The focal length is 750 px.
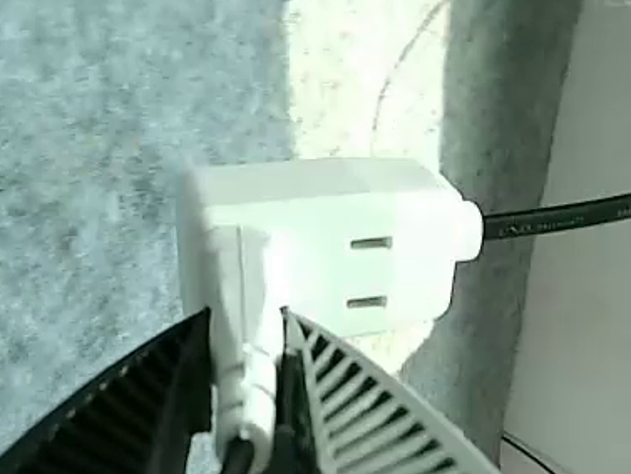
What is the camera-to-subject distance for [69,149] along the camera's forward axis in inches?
7.55

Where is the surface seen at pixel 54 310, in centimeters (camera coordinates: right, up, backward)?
(-7.4, -2.1, -21.1)

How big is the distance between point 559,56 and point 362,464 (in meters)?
0.39

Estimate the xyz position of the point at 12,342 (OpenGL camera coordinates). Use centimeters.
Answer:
(-8.3, -2.9, -20.3)

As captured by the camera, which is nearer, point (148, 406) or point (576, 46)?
point (148, 406)

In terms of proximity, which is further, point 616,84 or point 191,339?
point 616,84

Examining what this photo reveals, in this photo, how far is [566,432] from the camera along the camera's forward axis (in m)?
0.65

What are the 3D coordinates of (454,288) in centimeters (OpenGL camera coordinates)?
(8.4, -3.2, -46.7)

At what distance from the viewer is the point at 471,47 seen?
1.127 ft

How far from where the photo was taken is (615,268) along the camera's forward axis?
0.52 meters

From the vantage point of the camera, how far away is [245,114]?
241 mm

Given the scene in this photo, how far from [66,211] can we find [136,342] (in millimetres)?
63

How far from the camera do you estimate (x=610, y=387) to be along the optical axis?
0.58 metres

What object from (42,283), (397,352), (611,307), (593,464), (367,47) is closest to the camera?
(42,283)

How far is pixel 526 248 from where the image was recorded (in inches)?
21.41

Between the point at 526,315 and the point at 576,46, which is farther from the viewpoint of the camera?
the point at 526,315

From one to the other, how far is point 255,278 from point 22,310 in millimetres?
104

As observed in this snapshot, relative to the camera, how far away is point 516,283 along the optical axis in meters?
0.56

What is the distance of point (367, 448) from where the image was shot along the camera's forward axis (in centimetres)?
9.5

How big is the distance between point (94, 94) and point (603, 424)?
534 mm

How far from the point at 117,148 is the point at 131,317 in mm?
61

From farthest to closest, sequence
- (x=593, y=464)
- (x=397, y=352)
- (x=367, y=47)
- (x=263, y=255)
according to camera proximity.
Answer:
(x=593, y=464) > (x=397, y=352) > (x=367, y=47) > (x=263, y=255)

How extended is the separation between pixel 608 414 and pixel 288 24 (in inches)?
18.66
